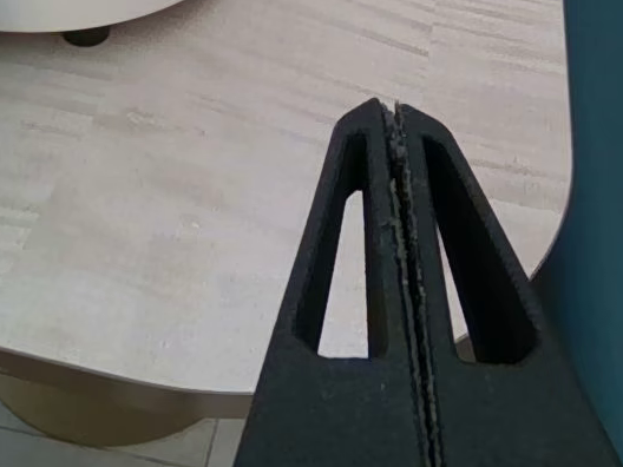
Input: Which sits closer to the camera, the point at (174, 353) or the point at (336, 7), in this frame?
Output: the point at (174, 353)
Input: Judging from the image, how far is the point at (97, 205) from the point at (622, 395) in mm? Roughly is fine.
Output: 444 millimetres
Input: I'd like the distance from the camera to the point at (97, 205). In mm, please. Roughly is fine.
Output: 258 millimetres
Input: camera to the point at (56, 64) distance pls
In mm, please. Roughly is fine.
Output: 296 millimetres
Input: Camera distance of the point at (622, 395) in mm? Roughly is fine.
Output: 561 millimetres
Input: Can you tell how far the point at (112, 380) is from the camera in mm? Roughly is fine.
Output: 224 millimetres
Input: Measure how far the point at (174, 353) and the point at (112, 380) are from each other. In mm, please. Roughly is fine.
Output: 19 millimetres
